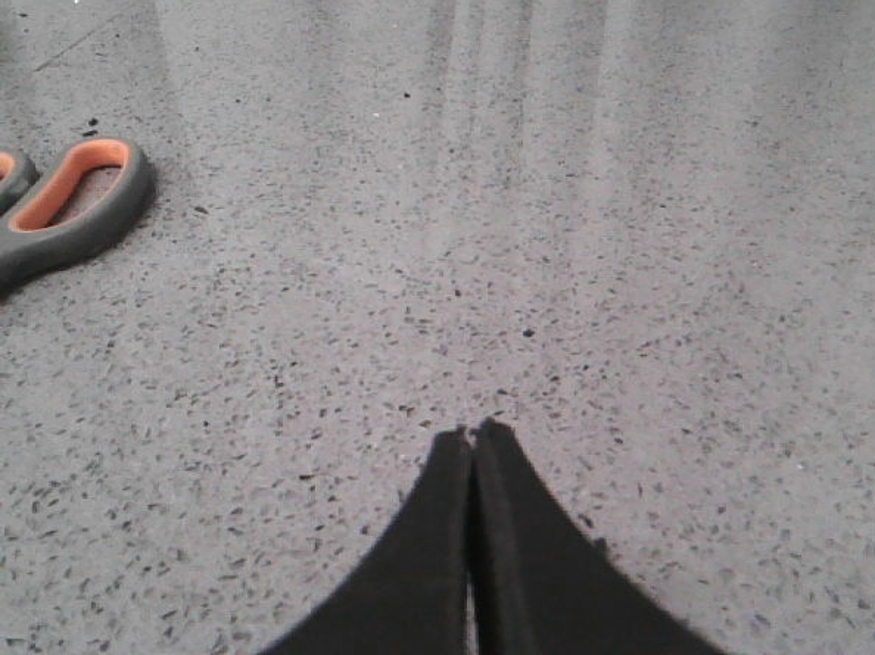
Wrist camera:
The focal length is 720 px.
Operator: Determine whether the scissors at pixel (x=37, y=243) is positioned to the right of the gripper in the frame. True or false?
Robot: False
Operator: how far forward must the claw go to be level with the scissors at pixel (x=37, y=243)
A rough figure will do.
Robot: 4 in
